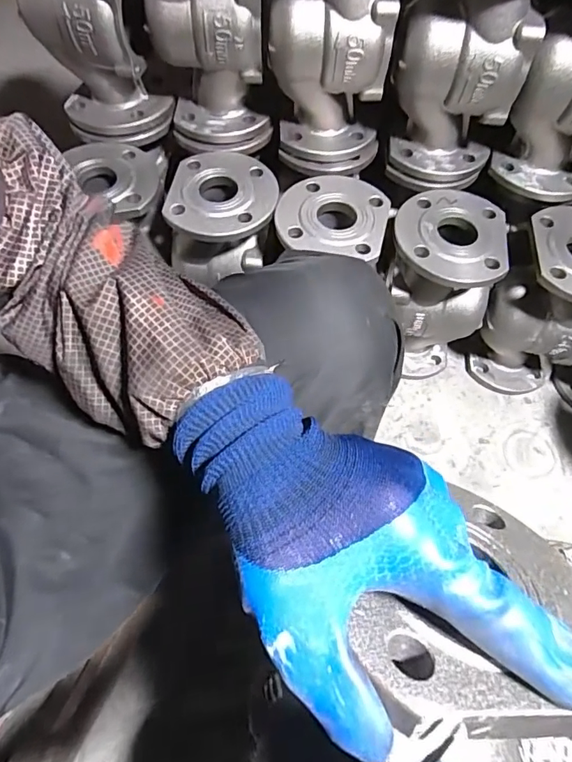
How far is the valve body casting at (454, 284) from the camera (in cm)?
73.5
